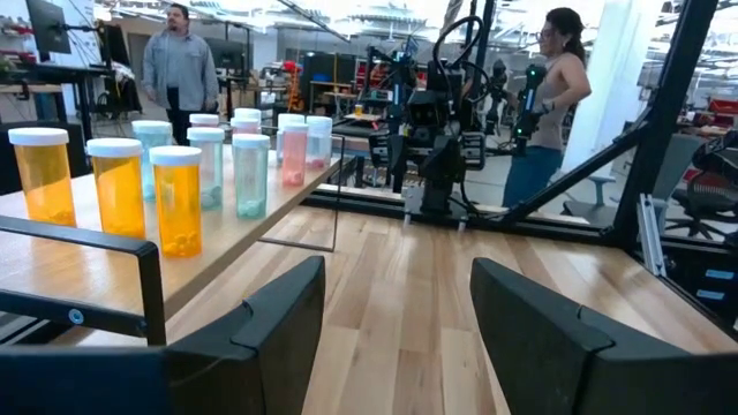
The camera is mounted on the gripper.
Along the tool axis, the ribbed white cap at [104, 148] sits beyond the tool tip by 4.2 in.
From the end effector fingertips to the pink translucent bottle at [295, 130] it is 11.6 in.
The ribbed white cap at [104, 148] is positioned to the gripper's left.
